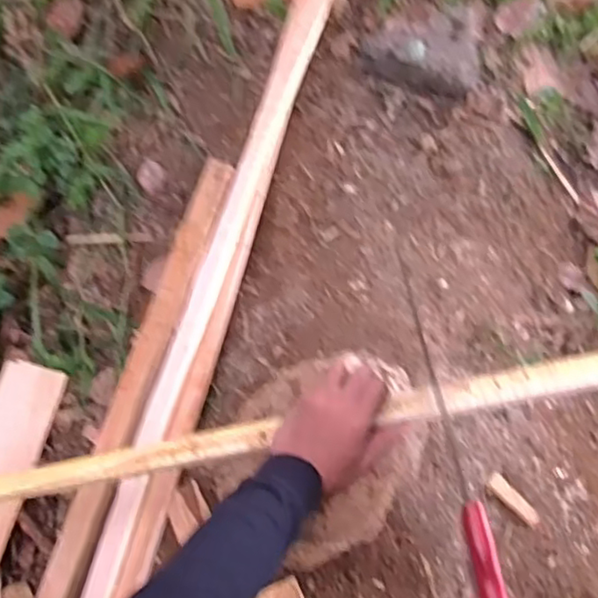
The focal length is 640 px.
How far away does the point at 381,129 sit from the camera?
98.2cm

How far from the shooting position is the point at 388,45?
950 millimetres

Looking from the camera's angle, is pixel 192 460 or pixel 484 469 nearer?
pixel 192 460

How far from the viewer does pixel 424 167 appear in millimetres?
964

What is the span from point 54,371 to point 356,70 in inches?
25.43

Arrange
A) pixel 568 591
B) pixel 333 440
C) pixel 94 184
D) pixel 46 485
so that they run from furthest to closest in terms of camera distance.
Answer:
pixel 94 184
pixel 568 591
pixel 46 485
pixel 333 440

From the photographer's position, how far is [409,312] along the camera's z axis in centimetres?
87.0

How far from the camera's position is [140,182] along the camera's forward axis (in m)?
0.981

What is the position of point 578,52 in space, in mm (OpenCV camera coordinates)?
(491, -431, 1133)

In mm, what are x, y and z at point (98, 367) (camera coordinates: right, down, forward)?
(-287, 100, 930)

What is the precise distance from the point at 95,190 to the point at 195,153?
16.0 cm

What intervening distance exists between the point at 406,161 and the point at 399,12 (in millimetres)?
250

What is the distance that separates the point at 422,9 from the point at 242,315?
0.571m

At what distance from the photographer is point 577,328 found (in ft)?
3.134

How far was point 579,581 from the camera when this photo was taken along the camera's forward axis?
73.6cm

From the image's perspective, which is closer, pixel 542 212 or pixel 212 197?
pixel 212 197

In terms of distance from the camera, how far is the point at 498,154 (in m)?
0.988

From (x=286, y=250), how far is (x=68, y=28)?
1.606 feet

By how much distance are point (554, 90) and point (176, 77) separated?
60.9cm

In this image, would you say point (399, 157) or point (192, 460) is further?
point (399, 157)

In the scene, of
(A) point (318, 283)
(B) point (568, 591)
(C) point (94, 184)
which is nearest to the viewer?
(B) point (568, 591)

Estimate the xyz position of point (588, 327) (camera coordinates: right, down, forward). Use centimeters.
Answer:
(44.7, 4.5, 96.5)

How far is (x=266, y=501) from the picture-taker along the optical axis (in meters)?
0.513
